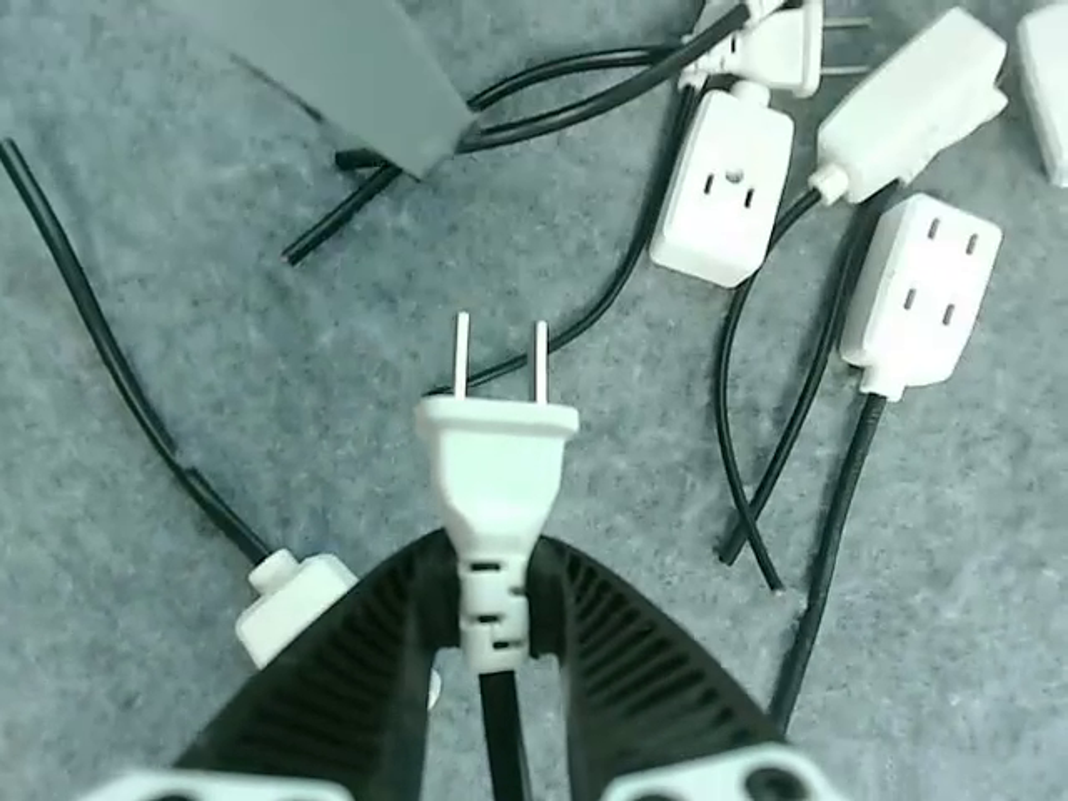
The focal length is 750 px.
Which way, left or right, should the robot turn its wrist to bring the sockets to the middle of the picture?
Right.
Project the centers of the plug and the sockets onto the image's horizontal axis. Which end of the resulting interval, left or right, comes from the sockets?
Right.
